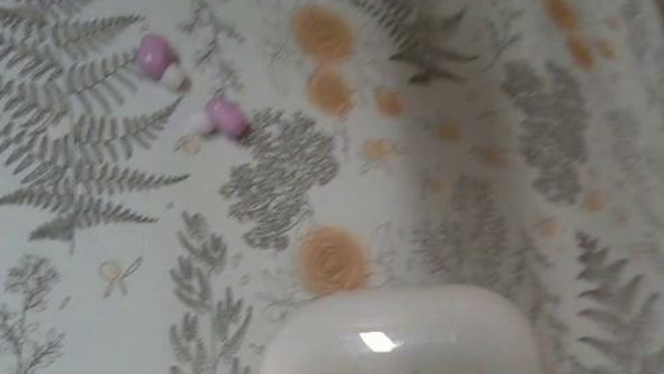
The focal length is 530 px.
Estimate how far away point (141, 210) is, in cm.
24.3
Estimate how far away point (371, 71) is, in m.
0.332
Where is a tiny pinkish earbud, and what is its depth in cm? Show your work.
Location: (159, 67)
Edges: (144, 35), (171, 89)
Apparent size = √((171 - 144)² + (89 - 35)²) = 60 px
True size ≈ 2.8 cm
Distance = focal length · true size / apparent size = 530 · 2.8 / 60 = 24.7 cm
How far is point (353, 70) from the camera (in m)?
0.326
